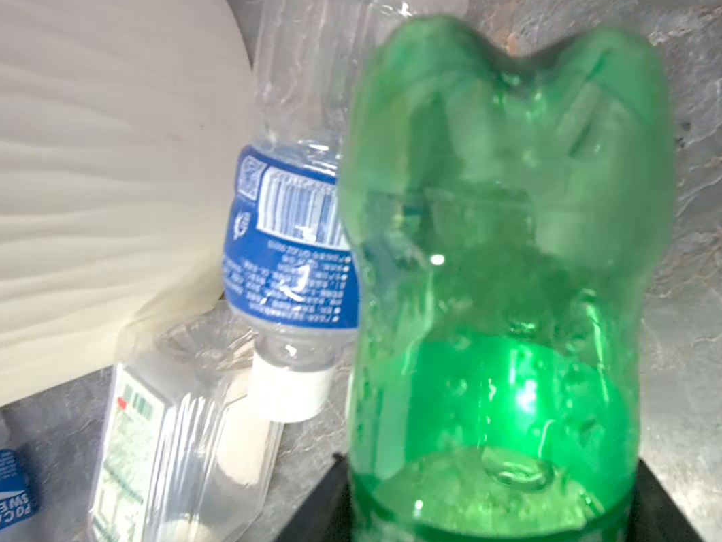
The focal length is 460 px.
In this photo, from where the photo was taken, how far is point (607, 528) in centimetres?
6.8

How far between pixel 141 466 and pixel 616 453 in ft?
0.629

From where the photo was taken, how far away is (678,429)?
140 millimetres

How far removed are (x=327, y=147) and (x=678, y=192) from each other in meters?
0.114

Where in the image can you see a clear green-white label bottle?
(162, 468)

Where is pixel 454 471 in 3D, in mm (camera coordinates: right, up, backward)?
(15, -28, -71)

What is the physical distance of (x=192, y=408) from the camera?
0.199 m

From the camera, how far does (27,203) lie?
0.171 meters

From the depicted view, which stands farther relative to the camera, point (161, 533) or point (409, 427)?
point (161, 533)

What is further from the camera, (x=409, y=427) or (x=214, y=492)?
(x=214, y=492)

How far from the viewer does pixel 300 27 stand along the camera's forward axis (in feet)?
0.456

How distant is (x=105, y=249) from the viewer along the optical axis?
19.7 cm

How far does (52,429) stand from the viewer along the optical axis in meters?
0.387

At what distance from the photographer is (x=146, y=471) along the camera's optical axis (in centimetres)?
21.1

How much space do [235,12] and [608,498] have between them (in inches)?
9.81

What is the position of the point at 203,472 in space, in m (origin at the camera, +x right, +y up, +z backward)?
(-0.057, -0.073, -0.211)

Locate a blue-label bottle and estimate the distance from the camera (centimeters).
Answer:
(297, 226), 14.7 centimeters

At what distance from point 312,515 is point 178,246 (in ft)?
0.522

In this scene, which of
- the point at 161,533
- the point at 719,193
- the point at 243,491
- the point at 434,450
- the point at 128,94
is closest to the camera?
the point at 434,450

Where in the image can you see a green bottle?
(503,254)
